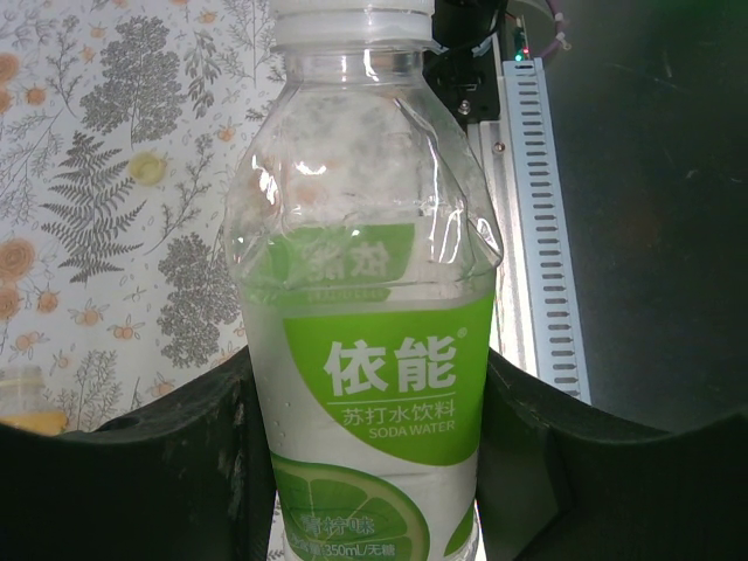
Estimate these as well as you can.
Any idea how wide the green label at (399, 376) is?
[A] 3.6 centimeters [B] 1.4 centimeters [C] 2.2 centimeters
[A] 3.6 centimeters

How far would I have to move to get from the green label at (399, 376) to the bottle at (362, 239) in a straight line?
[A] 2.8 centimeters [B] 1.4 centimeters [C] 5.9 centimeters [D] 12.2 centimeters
[A] 2.8 centimeters

